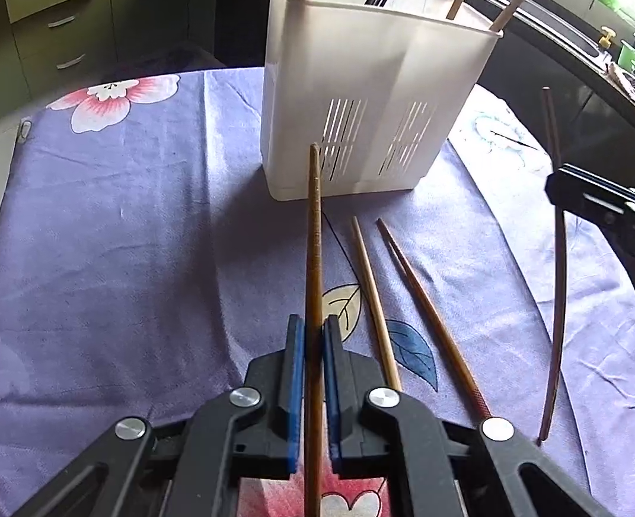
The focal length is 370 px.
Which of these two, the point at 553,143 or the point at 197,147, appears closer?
the point at 553,143

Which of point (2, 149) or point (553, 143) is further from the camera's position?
point (2, 149)

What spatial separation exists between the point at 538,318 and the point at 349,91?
22.7 centimetres

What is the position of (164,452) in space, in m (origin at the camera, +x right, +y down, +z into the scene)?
(-0.033, 0.042, 0.066)

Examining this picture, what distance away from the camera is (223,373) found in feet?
0.654

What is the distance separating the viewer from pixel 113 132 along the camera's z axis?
0.945 feet

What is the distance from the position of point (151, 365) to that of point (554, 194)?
0.781ft

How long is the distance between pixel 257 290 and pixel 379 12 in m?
0.179

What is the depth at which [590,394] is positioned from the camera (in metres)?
0.226

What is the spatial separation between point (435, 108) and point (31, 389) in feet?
1.060

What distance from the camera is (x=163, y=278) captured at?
224mm

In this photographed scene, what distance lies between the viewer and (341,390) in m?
0.088

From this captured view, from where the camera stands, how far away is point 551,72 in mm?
582

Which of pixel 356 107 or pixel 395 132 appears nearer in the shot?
pixel 356 107

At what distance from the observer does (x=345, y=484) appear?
17.7 centimetres

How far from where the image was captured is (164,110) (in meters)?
0.313

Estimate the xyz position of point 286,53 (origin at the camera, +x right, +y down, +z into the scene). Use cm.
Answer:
(-1.6, -10.7, 16.9)

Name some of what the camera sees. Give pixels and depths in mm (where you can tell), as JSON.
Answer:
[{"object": "white utensil holder", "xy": [376, 98], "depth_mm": 206}, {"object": "tabletop", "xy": [124, 229], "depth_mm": 237}, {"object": "dark chopstick", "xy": [314, 253]}]
